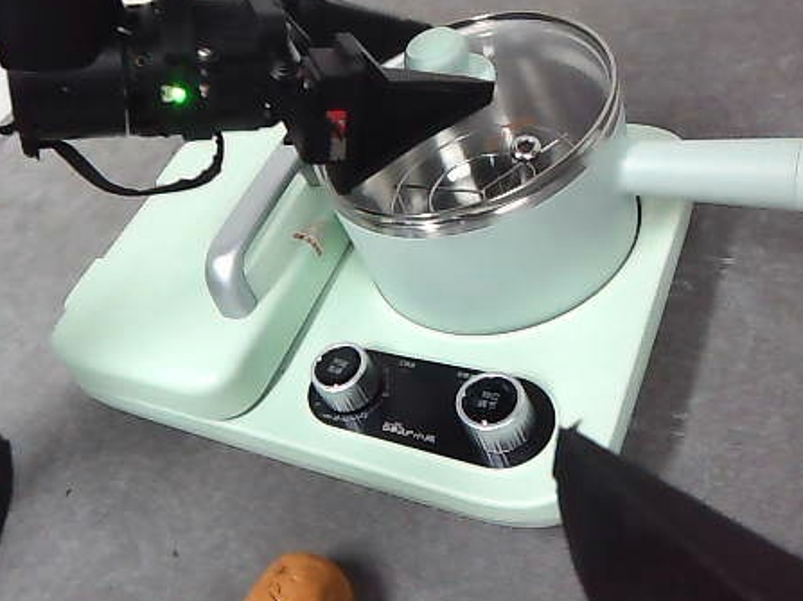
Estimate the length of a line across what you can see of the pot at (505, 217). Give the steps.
Real size ≈ 15.0 cm
Edges: (509, 12), (617, 269)
Size in the image = sqrt((617 - 509)^2 + (269 - 12)^2) = 279 px
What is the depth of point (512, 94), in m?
0.42
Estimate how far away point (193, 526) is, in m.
0.49
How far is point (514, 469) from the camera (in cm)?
37.2
